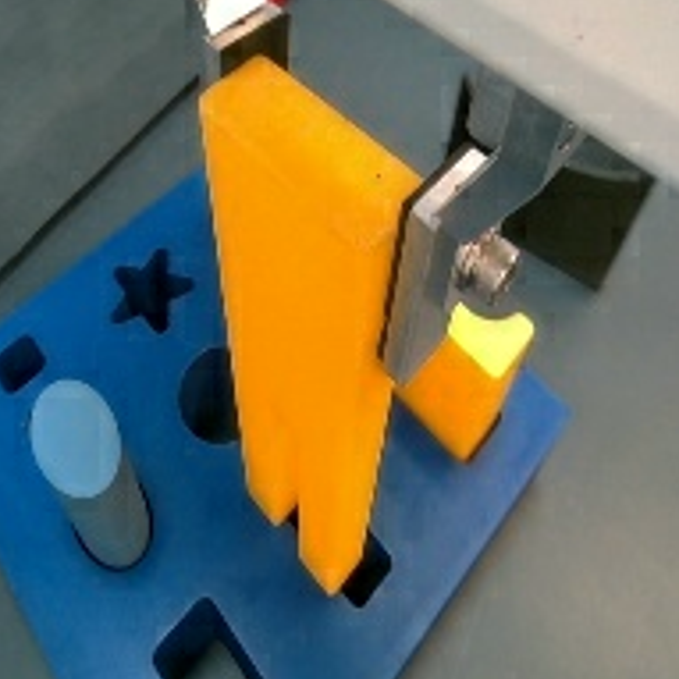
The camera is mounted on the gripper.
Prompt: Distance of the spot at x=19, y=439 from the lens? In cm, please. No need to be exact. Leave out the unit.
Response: 25

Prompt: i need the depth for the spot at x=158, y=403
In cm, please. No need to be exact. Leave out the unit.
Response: 26

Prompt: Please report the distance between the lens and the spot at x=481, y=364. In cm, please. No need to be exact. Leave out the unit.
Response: 23

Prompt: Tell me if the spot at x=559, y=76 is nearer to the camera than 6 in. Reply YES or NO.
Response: YES

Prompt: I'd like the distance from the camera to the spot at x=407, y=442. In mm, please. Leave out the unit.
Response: 264

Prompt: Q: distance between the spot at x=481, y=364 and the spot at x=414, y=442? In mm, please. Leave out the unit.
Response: 53

